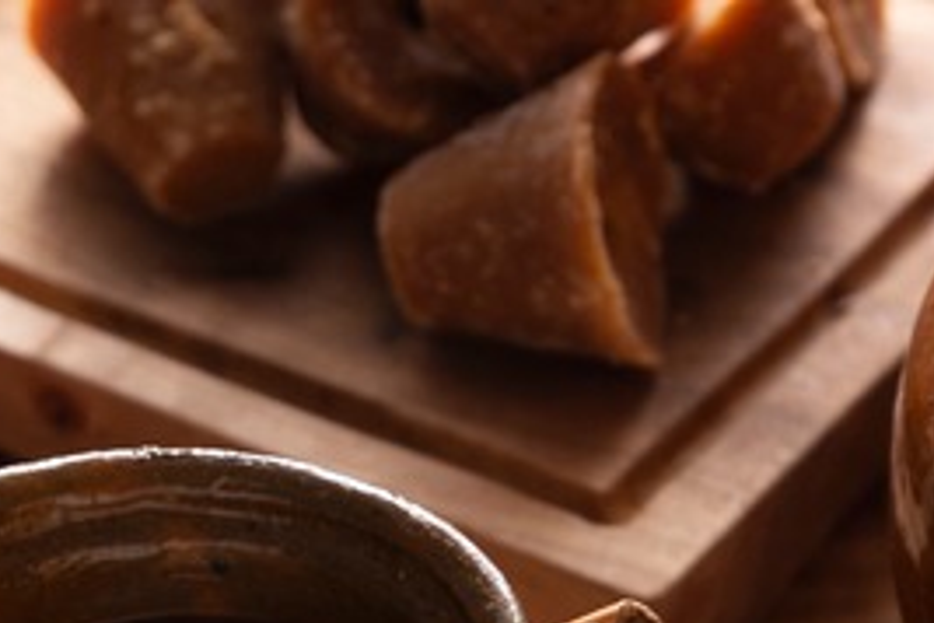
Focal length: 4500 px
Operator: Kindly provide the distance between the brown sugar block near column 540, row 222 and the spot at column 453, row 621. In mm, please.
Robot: 123 millimetres
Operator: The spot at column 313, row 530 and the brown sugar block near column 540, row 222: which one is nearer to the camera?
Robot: the spot at column 313, row 530
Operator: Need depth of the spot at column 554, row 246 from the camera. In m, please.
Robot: 0.648 metres
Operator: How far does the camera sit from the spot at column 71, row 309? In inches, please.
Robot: 27.5 inches
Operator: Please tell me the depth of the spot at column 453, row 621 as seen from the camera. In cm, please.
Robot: 54.2 centimetres
